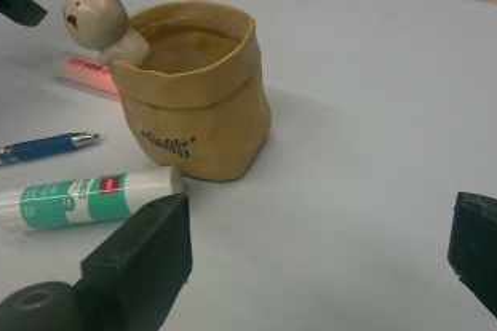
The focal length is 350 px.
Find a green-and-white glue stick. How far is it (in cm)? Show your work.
Pixel: (87, 200)
Edge pixels: (86, 179), (92, 220)
Size in the image = sqrt((92 - 86)^2 + (220 - 179)^2) = 41 px
True size: about 2.2 cm
Depth = focal length * true size / size in the image = 350 * 2.2 / 41 = 18.8 cm
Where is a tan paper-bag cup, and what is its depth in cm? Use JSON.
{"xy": [190, 104], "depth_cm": 16.1}
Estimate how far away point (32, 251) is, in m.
0.192
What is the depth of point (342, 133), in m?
0.227
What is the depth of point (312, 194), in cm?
20.0
